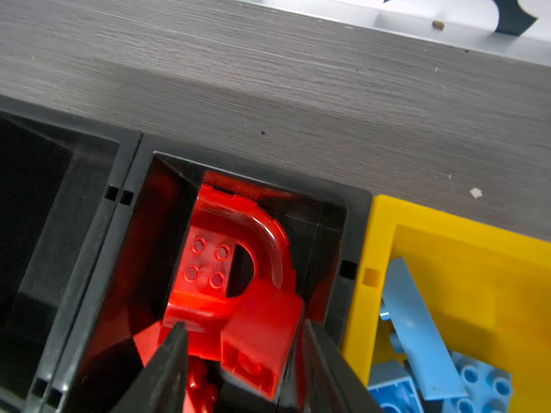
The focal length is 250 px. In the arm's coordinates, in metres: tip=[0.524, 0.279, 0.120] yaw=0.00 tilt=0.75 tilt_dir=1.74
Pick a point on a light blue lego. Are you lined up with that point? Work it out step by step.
Light blue lego: at (418, 339)
Where the gripper would land, going straight down: (260, 309)
Gap right in the picture ≈ 0.081 m
Gap up in the picture ≈ -0.013 m
Picture right, in the arm's axes = (cos(yaw), sin(yaw)) = (cos(0.00), sin(0.00)) = (1.000, 0.000)
Picture up, in the arm's axes = (-sin(yaw), cos(yaw)) = (0.000, 1.000)
Move = gap right * picture right + gap up * picture up = 0.081 * (1.000, 0.000) + (-0.013) * (0.000, 1.000) = (0.081, -0.013) m
Target = tip + move = (0.524, 0.279) + (0.081, -0.013) = (0.605, 0.266) m
Length of the move = sqrt(0.081^2 + (-0.013)^2) = 0.082 m
Lined up (within 0.02 m)? 0.082 >= 0.02, so no
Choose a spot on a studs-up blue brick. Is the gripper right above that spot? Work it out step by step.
Studs-up blue brick: at (488, 382)
Where the gripper would land, going straight down: (260, 309)
Gap right in the picture ≈ 0.124 m
Gap up in the picture ≈ -0.038 m
Picture right, in the arm's axes = (cos(yaw), sin(yaw)) = (cos(0.00), sin(0.00)) = (1.000, 0.000)
Picture up, in the arm's axes = (-sin(yaw), cos(yaw)) = (0.000, 1.000)
Move = gap right * picture right + gap up * picture up = 0.124 * (1.000, 0.000) + (-0.038) * (0.000, 1.000) = (0.124, -0.038) m
Target = tip + move = (0.524, 0.279) + (0.124, -0.038) = (0.648, 0.241) m
Length of the move = sqrt(0.124^2 + (-0.038)^2) = 0.130 m
Lined up (within 0.02 m)? 0.130 >= 0.02, so no
